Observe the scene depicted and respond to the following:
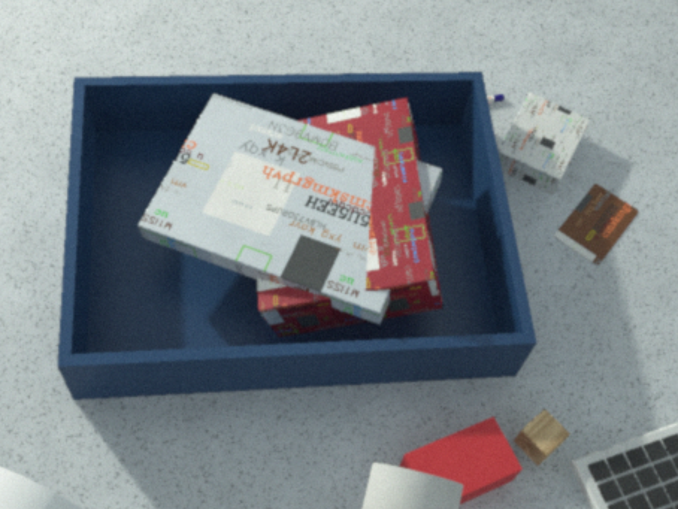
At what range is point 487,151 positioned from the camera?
899 mm

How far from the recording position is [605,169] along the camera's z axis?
3.260 feet

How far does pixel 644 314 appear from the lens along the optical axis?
2.984ft

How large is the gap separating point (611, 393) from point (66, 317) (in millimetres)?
493

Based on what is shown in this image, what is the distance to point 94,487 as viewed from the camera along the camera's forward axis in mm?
785

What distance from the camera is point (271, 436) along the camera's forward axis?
0.82 metres

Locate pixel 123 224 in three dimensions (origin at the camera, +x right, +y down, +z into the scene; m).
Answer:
(-0.209, -0.029, 0.911)

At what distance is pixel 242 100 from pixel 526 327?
36.2 cm

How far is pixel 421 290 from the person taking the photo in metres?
0.80

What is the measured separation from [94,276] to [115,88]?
0.600 feet

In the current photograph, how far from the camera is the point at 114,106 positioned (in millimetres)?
931

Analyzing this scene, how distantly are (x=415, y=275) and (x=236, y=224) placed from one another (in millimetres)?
166

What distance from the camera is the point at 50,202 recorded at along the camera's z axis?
0.92m

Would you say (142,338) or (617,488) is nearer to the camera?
(617,488)

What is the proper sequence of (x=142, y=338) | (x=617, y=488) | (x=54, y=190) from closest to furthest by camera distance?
(x=617, y=488) < (x=142, y=338) < (x=54, y=190)

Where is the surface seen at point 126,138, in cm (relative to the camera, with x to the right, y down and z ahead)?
(-21.7, -11.8, 96.1)
